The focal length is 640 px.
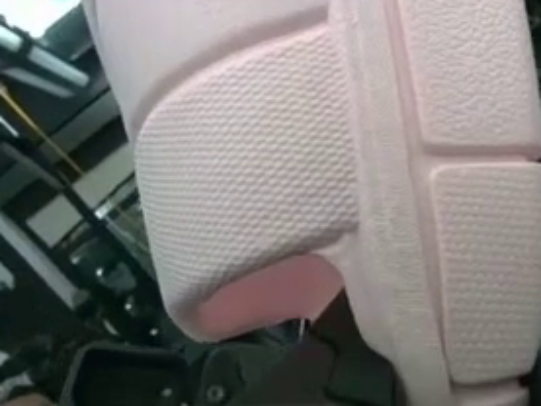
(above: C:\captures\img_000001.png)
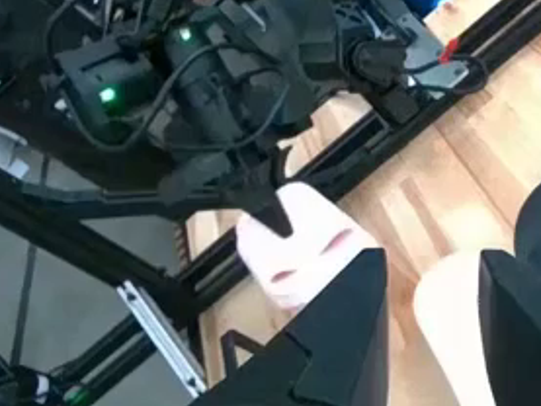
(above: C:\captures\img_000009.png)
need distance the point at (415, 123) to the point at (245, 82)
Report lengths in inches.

10.1in

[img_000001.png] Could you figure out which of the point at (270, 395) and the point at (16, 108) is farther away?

The point at (16, 108)

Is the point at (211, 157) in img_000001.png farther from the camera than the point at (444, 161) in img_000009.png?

No

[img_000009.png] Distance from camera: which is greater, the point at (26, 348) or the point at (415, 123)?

The point at (26, 348)

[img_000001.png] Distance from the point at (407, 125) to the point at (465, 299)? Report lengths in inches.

0.9in

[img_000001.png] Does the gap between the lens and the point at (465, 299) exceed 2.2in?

Yes

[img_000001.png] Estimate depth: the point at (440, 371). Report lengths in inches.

2.8in

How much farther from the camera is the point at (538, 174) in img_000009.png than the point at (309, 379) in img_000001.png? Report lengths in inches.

19.9in

